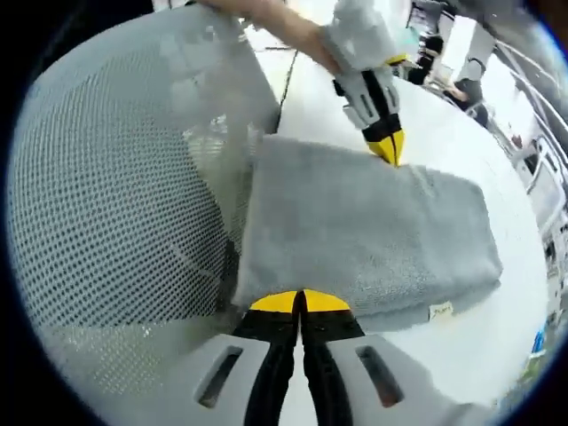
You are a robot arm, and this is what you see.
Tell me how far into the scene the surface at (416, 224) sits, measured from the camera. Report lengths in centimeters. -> 16.9
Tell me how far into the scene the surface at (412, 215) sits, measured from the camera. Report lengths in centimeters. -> 17.4
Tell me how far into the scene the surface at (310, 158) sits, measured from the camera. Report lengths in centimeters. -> 18.2
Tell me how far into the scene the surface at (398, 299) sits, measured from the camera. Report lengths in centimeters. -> 12.7
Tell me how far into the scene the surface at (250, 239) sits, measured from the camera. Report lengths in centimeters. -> 12.8
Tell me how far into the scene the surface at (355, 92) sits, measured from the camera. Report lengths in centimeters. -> 16.1
